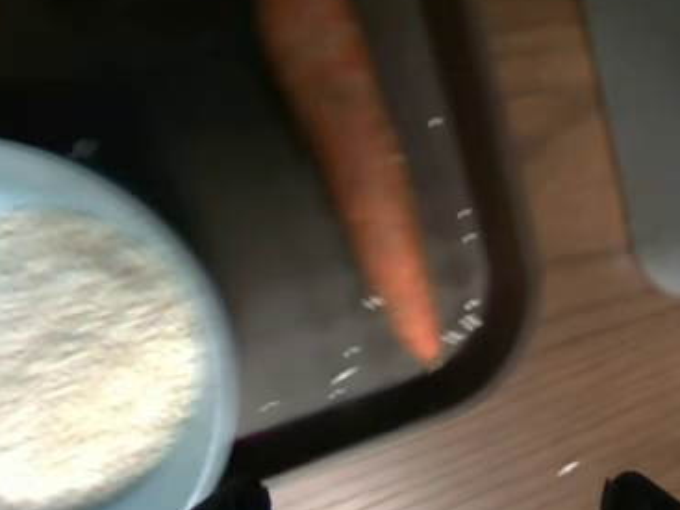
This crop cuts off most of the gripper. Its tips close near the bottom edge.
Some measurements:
Relative to the end effector, the brown tray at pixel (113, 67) falls on the left.
The horizontal offset in the image from the tool tip to the carrot at pixel (314, 41) is 3.3 cm left.
The gap from the gripper tips to the rice is around 13.5 cm.
To line the gripper up with the brown tray in its own frame, it must move 5.4 cm up.
Measured along the approach axis, the fingertips are short of the carrot at pixel (314, 41) by 11.4 cm.
In the pointing direction, the distance still to close between the jaws and the brown tray is 12.0 cm.
